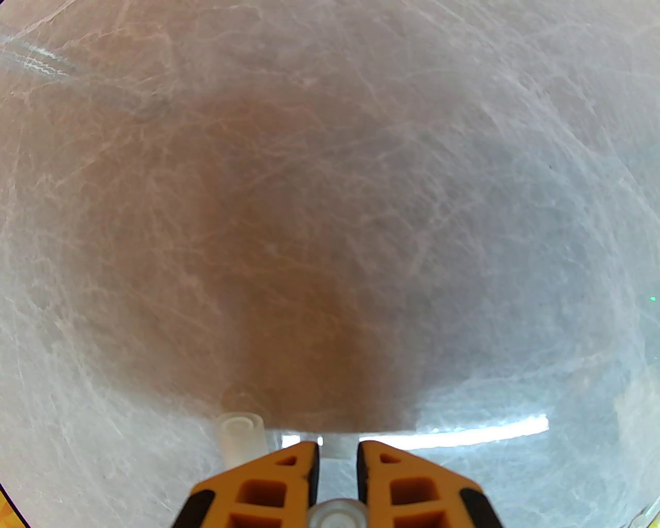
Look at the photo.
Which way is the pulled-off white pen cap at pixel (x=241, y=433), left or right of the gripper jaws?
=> Left.
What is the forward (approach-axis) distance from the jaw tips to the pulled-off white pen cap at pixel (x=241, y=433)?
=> 0.5 cm.
